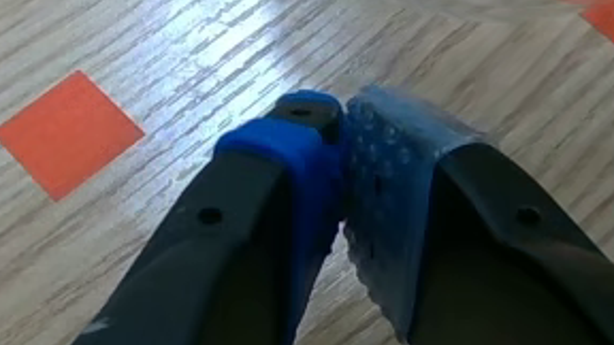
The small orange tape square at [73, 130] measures 2 cm across.
